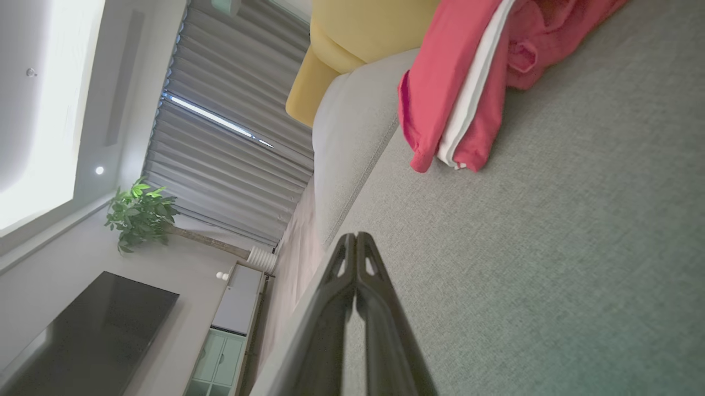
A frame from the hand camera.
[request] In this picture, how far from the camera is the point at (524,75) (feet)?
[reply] ~0.6 ft
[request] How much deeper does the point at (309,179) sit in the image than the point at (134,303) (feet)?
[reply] ~4.7 ft
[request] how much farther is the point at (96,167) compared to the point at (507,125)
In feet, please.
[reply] ~9.3 ft
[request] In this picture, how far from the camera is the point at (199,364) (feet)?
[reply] ~6.5 ft
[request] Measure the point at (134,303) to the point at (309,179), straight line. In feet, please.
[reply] ~7.8 ft
